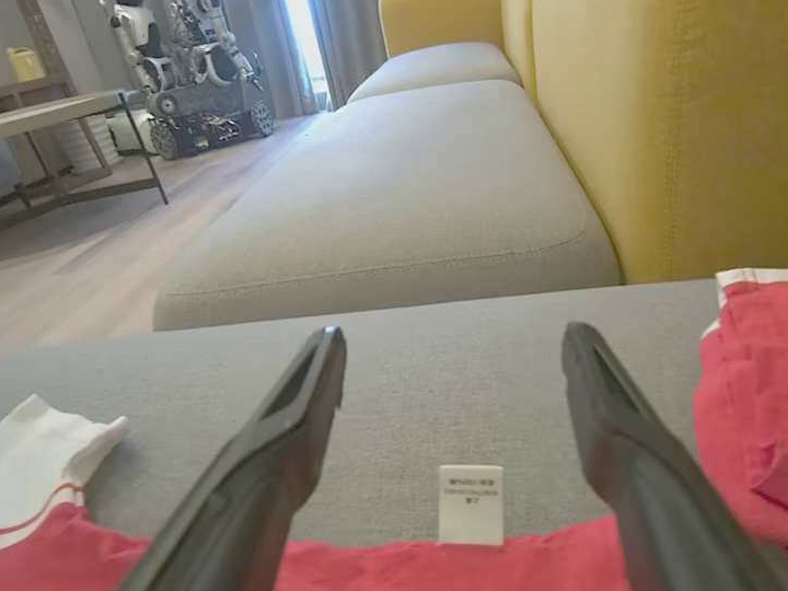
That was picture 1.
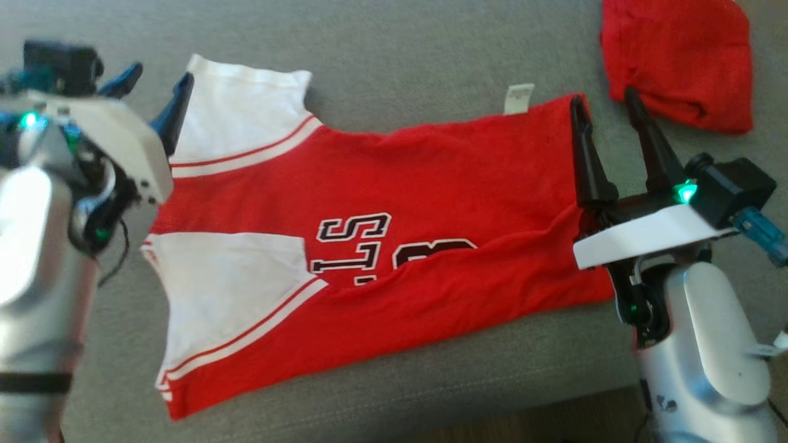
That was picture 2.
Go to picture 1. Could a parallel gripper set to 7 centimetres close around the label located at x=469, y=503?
Yes
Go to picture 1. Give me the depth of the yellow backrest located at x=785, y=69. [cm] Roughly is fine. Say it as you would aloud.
Forty-three centimetres
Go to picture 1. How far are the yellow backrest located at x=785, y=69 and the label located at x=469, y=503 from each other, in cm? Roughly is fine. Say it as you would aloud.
Forty-three centimetres
